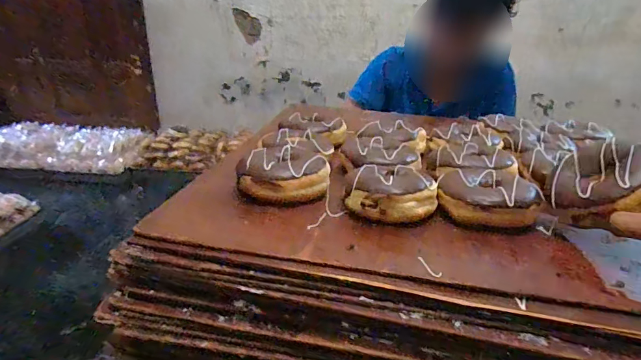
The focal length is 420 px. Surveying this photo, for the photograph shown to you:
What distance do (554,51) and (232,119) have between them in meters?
1.700

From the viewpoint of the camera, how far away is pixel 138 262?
1.192ft

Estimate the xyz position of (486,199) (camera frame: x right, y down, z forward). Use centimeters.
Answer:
(15.6, 1.9, 39.3)

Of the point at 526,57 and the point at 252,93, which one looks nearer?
the point at 526,57

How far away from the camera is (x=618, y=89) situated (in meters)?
2.059

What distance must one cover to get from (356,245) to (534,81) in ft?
6.819

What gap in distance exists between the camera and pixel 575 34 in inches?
79.61

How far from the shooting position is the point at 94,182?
193.9cm

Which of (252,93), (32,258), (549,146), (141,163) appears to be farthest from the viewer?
(252,93)

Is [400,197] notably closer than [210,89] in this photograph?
Yes

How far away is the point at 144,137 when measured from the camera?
7.067 feet

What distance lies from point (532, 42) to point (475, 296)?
2.085m

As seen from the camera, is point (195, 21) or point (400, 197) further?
point (195, 21)

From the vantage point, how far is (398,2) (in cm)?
205.1

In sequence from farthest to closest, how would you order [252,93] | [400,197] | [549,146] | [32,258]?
[252,93] → [32,258] → [549,146] → [400,197]

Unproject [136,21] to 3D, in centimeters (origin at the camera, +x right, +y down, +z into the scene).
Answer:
(-99.5, -85.4, 225.2)

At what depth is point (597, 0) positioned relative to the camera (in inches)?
77.64

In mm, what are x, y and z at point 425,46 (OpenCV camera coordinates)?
(285, -362, 1131)

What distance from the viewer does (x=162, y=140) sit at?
2095 millimetres

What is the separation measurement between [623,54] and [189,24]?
2193 mm

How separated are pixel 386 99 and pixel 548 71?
1266mm

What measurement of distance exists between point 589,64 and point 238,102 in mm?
1805

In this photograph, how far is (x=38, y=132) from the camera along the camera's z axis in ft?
7.241
